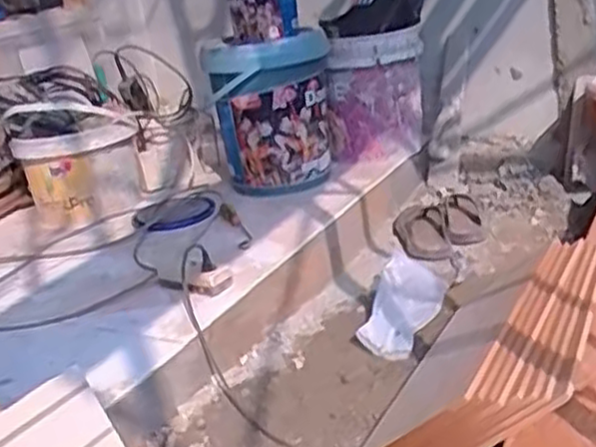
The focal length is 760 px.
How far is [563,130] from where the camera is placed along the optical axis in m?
2.038

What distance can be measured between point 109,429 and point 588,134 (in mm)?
1487

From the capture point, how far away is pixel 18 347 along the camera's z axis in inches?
53.04

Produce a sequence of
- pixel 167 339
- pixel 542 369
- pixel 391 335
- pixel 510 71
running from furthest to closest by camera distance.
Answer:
pixel 510 71 → pixel 391 335 → pixel 167 339 → pixel 542 369

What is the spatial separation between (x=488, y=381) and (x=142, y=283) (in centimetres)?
77.3

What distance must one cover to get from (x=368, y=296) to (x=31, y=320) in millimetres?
656

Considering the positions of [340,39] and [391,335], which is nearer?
[391,335]

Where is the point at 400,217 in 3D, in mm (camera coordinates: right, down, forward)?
(261, -16, 1937)

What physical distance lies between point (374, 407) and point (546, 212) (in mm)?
906

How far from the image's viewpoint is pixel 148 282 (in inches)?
58.91

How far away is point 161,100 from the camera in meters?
2.212

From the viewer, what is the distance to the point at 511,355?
39.62 inches

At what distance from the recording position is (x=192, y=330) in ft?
4.236

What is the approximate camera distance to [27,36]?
2238 millimetres

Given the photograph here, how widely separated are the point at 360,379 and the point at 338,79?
2.954 ft

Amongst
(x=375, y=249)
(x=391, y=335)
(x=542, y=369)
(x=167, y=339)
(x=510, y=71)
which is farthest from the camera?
(x=510, y=71)

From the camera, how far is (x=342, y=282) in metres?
1.732

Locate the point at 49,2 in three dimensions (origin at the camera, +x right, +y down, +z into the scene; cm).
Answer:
(-72.3, -64.3, 219.8)

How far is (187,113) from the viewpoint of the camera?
210.8 centimetres

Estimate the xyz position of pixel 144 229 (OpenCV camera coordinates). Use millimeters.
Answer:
(-365, 15, 1801)

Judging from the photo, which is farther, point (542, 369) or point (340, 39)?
point (340, 39)

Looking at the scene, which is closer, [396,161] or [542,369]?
[542,369]

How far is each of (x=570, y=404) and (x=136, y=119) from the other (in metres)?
1.346
